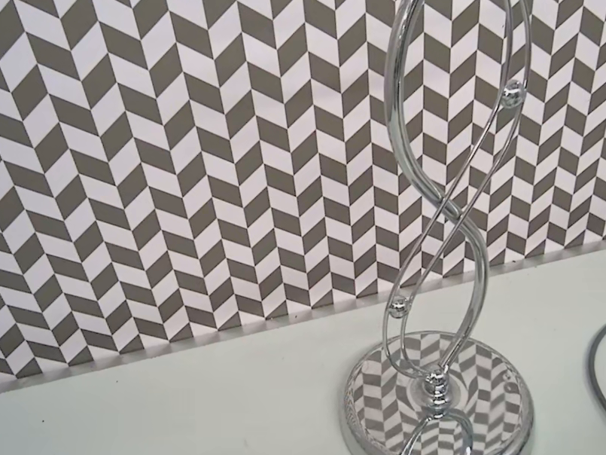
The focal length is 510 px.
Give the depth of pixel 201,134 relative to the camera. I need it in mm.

427 mm

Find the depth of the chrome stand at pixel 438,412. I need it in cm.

36.8 cm

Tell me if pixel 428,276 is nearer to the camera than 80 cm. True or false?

True

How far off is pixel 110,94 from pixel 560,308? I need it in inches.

17.0 in

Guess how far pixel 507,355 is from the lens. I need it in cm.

43.4 cm

